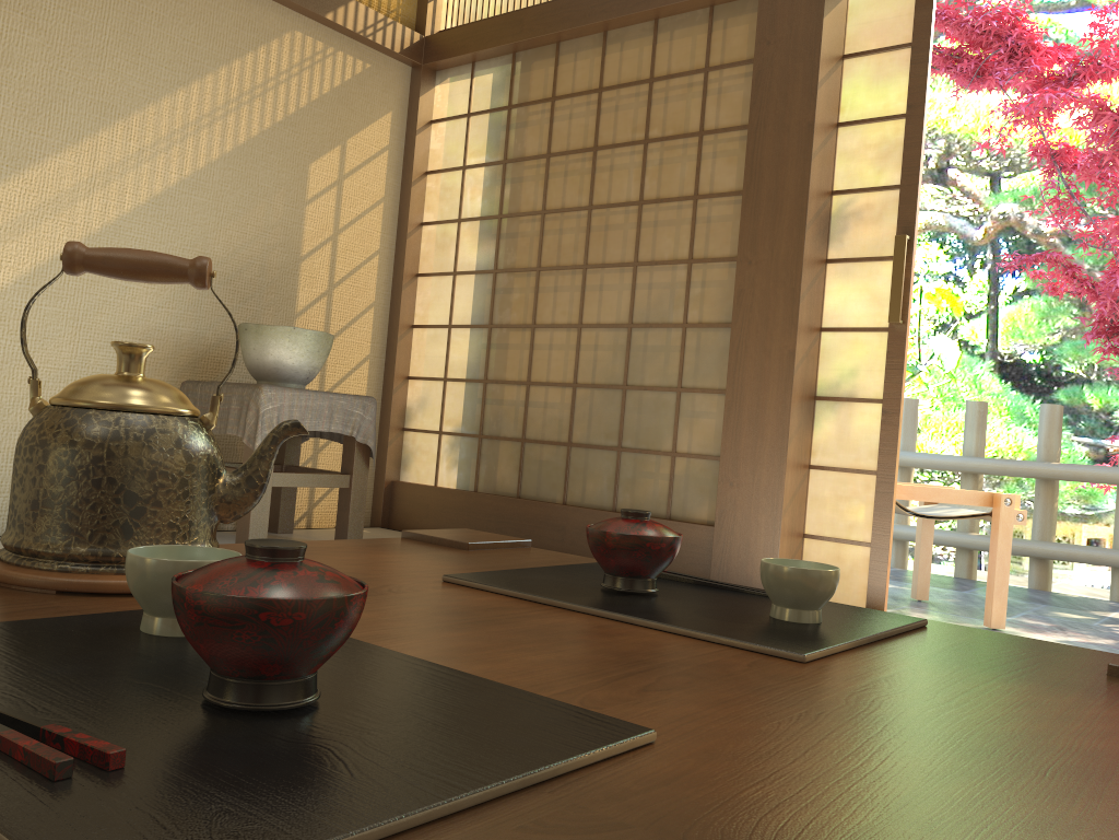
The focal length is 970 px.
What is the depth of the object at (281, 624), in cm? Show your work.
Endpoints: (172, 603), (365, 603)
Actual span ~ 10.2 cm
Apparent span = 365 - 172 = 193 px
Distance = focal length * actual span / apparent span = 970 * 10.2 / 193 = 51.3 cm
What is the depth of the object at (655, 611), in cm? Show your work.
Endpoints: (446, 574), (869, 642)
Actual span ~ 43.8 cm
Apparent span = sqrt((869 - 446)**2 + (642 - 574)**2) = 428 px
Distance = focal length * actual span / apparent span = 970 * 43.8 / 428 = 99.3 cm
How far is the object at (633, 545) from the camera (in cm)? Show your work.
Endpoints: (587, 540), (681, 540)
Actual span ~ 9.7 cm
Apparent span = 681 - 587 = 94 px
Distance = focal length * actual span / apparent span = 970 * 9.7 / 94 = 100.1 cm
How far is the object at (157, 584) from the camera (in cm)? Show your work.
Endpoints: (126, 555), (239, 555)
Actual span ~ 7.7 cm
Apparent span = 239 - 126 = 113 px
Distance = focal length * actual span / apparent span = 970 * 7.7 / 113 = 66.1 cm
